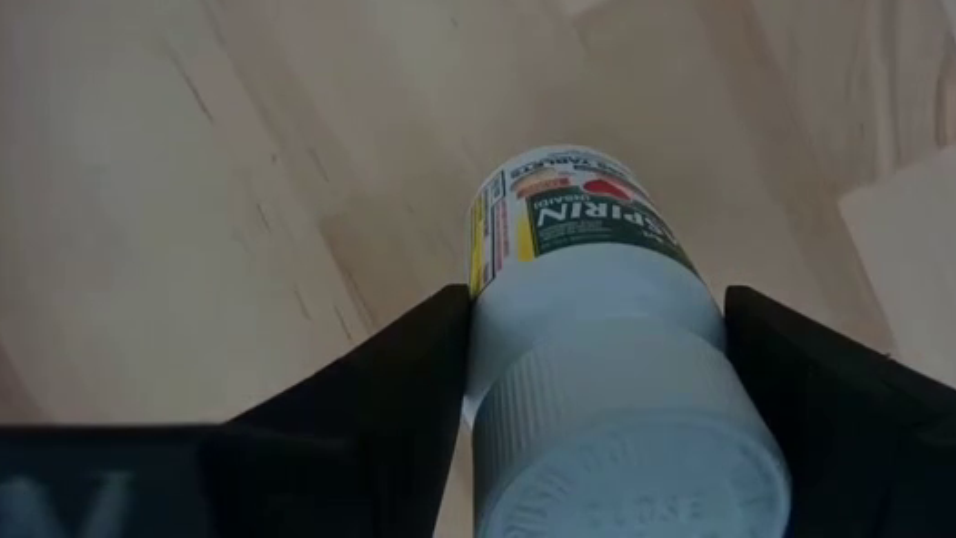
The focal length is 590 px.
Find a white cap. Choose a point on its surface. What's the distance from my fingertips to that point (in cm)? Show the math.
Where the fingertips would meet: at (605, 318), depth ≈ 11.0 cm
White cap: at (626, 448), depth ≈ 7.1 cm
Forward = object depth - fingertip depth = 7.1 - 11.0 = -3.9 cm
Right of the fingertips ≈ -0.1 cm
Down from the fingertips ≈ 0.9 cm
Straight-line distance = √(forward² + right² + down²) = √((-3.9)² + (-0.1)² + 0.9²) = 4.0 cm
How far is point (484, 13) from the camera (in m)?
0.162
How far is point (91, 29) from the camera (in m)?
0.165
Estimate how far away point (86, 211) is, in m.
0.173
